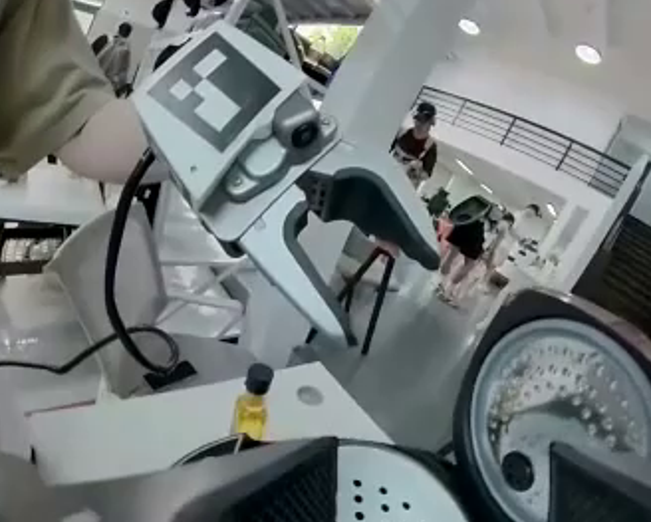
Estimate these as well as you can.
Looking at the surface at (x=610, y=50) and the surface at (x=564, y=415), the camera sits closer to the surface at (x=564, y=415).
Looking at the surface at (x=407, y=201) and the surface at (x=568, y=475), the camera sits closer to the surface at (x=568, y=475).
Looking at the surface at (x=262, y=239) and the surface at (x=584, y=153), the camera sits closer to the surface at (x=262, y=239).
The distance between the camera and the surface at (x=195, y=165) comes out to 16 cm.
